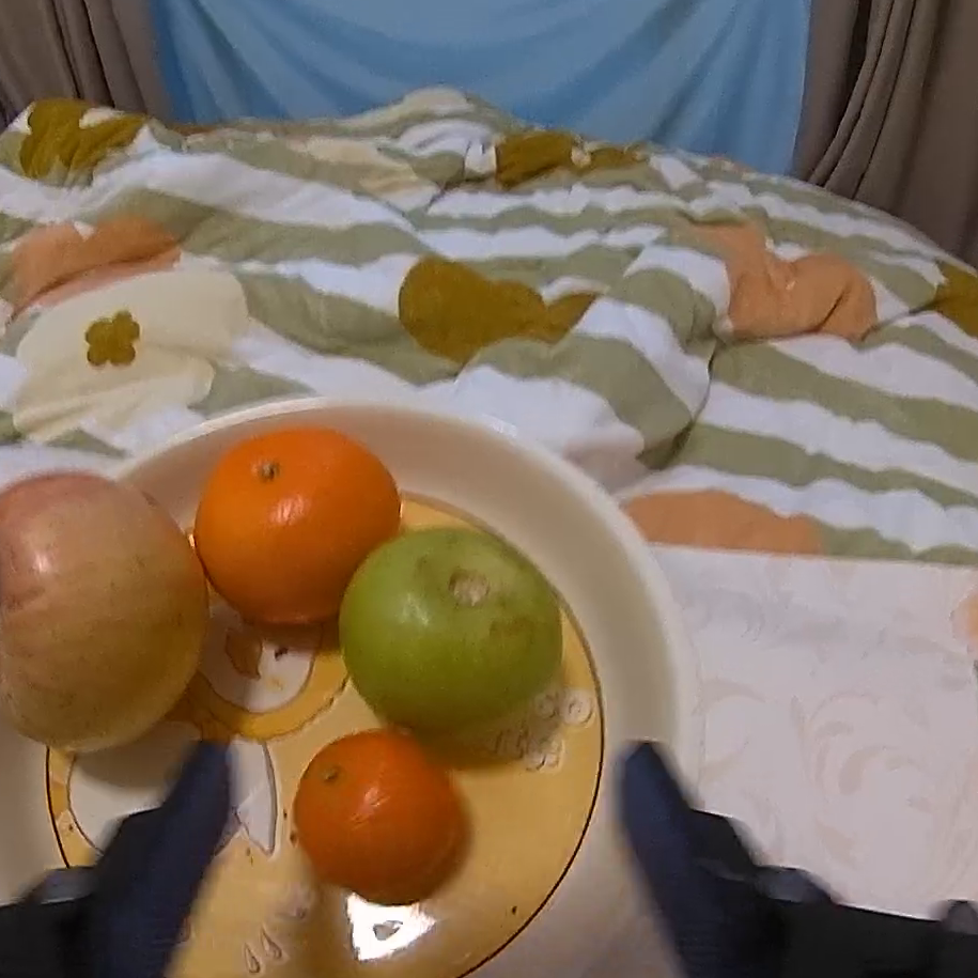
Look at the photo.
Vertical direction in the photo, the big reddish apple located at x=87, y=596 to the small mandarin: down.
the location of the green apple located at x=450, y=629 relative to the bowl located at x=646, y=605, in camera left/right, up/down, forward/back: 50 mm to the left, 4 mm down and 21 mm back
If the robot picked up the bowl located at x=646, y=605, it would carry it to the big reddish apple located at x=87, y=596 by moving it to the left in the frame.
